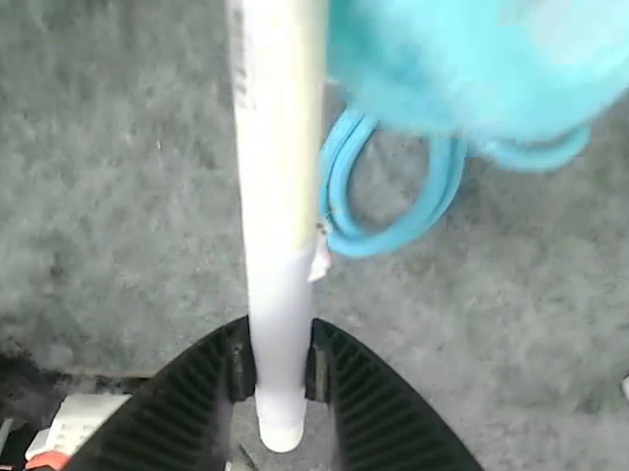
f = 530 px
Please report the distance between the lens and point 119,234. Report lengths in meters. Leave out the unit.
0.204
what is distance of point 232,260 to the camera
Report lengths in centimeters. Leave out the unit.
20.6
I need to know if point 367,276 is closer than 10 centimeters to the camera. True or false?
false
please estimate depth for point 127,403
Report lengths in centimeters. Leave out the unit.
9.7
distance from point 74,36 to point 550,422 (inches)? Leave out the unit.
9.5
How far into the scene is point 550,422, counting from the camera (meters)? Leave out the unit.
0.236
